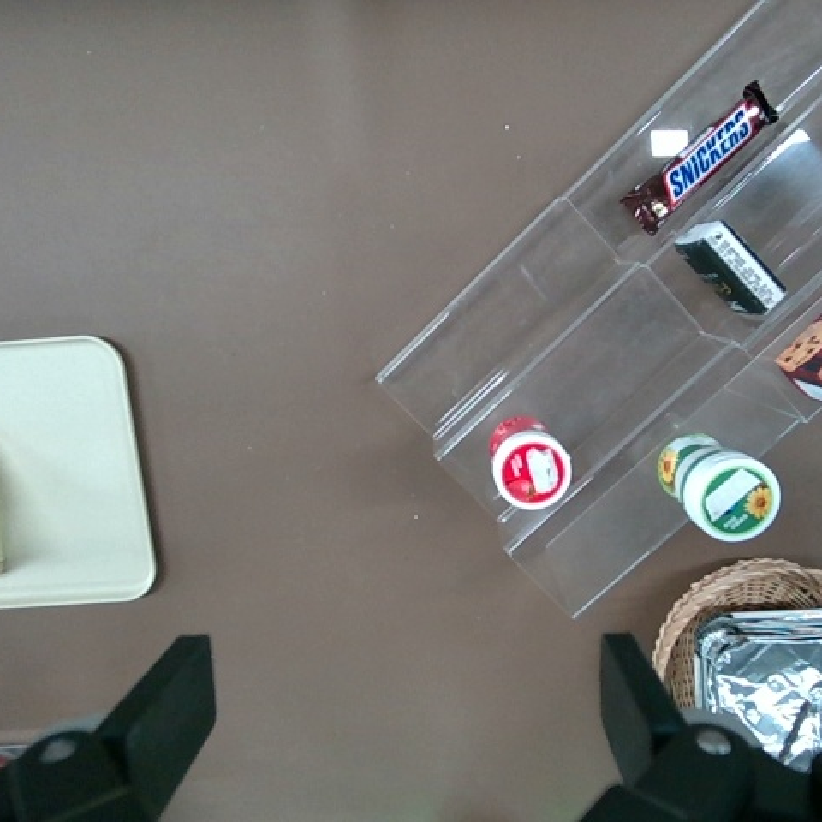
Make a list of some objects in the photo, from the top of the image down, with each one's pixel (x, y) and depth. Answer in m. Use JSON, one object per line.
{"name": "chocolate bar", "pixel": [655, 199], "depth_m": 0.501}
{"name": "small black box", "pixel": [713, 249], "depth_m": 0.458}
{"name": "red white container", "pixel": [530, 468], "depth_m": 0.423}
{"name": "white green-labeled container", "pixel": [730, 495], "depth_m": 0.379}

